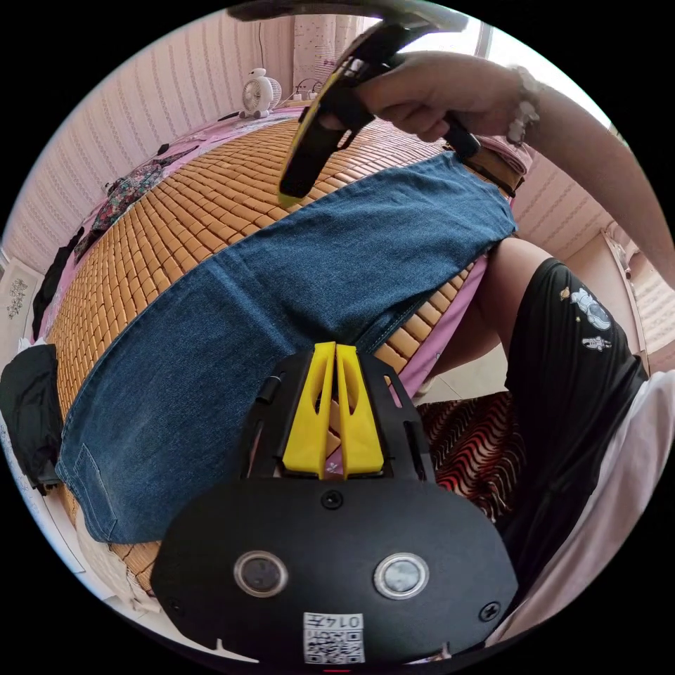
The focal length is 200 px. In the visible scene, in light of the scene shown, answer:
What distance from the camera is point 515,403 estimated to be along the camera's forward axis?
0.252 meters

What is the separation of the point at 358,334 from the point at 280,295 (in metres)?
0.096

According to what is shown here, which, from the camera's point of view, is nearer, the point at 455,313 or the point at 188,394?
the point at 188,394

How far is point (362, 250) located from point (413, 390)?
18.2 centimetres

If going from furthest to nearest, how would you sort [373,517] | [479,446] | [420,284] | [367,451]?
1. [479,446]
2. [420,284]
3. [367,451]
4. [373,517]

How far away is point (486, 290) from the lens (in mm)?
311

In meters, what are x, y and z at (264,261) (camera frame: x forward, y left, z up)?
(0.222, 0.094, 0.102)

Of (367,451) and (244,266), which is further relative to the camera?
(244,266)

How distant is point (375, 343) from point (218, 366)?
160 mm

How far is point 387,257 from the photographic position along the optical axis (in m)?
0.229

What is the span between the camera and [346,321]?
19.4 cm

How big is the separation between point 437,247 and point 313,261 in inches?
6.69

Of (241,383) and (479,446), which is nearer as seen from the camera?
(241,383)

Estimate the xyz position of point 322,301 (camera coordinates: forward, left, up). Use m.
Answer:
(0.201, 0.019, 0.044)

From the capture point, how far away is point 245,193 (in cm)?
29.5

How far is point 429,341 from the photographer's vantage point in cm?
22.4

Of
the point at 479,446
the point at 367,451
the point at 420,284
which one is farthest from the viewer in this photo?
the point at 479,446

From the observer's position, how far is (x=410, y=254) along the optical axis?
0.230 metres

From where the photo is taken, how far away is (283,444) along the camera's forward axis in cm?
6.6

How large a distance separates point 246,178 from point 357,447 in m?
0.514

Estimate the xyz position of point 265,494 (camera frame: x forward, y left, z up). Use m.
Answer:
(0.045, 0.022, -0.044)

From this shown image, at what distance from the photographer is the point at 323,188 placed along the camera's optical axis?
28.8cm

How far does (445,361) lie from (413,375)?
15.67 inches
